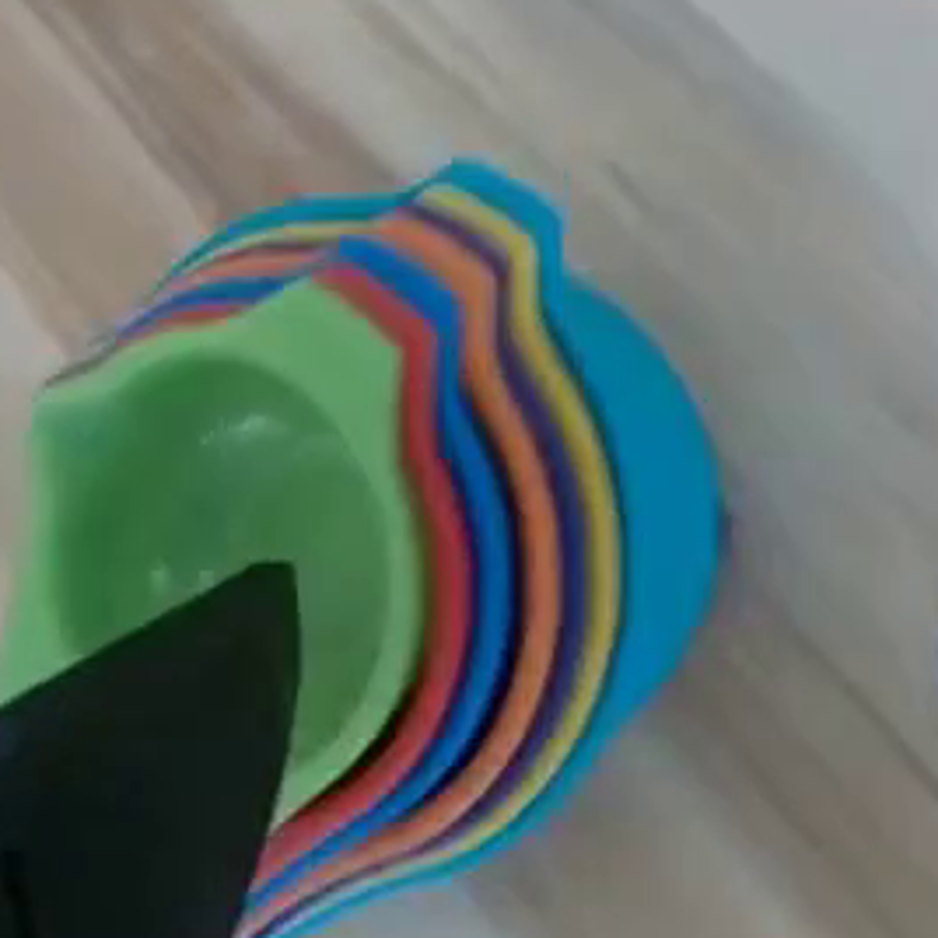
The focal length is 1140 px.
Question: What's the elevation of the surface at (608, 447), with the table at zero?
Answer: 5.7 cm.

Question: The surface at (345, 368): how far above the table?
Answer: 7.3 cm.

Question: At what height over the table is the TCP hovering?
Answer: 6.9 cm.

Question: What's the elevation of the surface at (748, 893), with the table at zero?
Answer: 0.0 cm.

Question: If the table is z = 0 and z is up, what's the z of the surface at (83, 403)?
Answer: 7.2 cm.

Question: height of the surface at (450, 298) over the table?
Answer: 6.6 cm.

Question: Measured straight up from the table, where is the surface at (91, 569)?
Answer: 6.9 cm.

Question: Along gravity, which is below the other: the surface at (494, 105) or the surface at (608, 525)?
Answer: The surface at (494, 105).

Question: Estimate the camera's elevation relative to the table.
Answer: 17.1 cm.

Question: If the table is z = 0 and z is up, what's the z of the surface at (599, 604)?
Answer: 5.8 cm.

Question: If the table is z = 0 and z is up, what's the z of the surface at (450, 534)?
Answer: 6.9 cm.

